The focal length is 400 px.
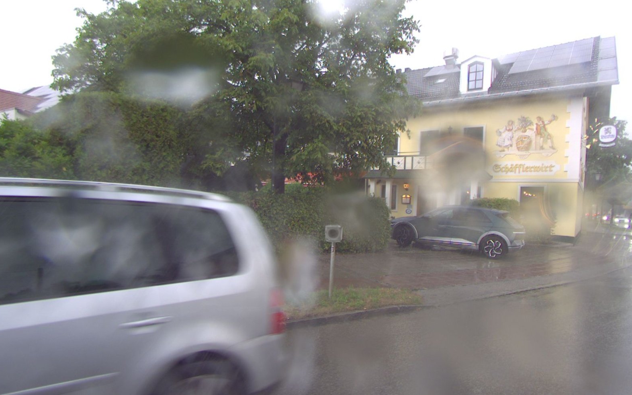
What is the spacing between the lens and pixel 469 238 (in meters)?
13.4

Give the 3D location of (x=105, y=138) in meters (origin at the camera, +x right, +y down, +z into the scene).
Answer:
(-4.06, -1.10, 7.51)

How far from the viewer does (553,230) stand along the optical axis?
61.6ft

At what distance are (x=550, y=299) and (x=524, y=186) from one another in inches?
207

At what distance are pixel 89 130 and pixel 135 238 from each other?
628 cm

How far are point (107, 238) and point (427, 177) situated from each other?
70.1 feet

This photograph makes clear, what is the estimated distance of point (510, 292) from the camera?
25.7ft

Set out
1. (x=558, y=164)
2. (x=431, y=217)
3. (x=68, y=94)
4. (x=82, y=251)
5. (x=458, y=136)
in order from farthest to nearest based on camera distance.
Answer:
(x=458, y=136)
(x=558, y=164)
(x=431, y=217)
(x=68, y=94)
(x=82, y=251)

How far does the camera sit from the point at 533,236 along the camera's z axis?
684 inches

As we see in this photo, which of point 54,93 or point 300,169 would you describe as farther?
point 300,169

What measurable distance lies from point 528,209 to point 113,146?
54.3ft

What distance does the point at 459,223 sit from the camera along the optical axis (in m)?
13.5

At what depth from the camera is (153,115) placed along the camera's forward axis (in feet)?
26.2

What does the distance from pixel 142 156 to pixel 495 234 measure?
1077 centimetres

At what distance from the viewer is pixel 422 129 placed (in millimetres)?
22563

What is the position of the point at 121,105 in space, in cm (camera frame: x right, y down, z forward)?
(-376, -170, 757)

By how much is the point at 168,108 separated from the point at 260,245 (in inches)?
268

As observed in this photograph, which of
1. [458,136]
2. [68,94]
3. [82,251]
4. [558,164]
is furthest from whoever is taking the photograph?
[458,136]

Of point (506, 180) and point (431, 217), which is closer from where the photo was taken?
point (431, 217)

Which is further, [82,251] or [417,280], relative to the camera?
[417,280]

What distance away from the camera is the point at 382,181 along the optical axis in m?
23.7

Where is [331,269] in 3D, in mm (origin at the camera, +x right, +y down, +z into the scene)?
(345, 1515, 8684)

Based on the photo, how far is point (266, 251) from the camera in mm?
2614
